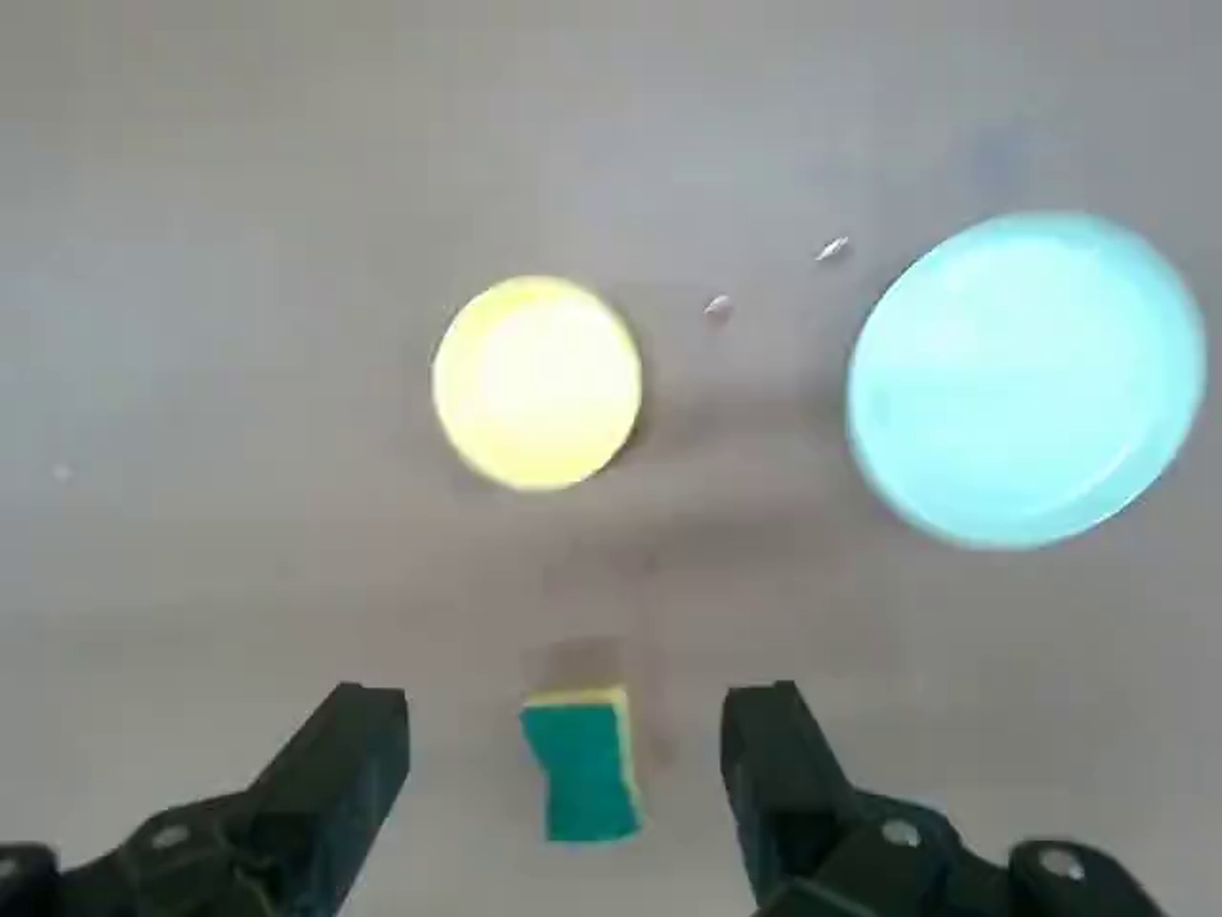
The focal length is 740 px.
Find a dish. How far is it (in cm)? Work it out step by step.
Location: (537, 381)
Edges: (537, 276), (537, 490)
Span in the image = 490 - 276 = 214 px
Actual span ≈ 12.3 cm
Distance = focal length * actual span / span in the image = 740 * 12.3 / 214 = 42.5 cm
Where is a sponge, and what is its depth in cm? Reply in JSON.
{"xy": [583, 765], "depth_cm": 49.3}
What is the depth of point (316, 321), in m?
0.481
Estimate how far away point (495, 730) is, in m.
0.529
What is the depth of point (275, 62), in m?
0.447
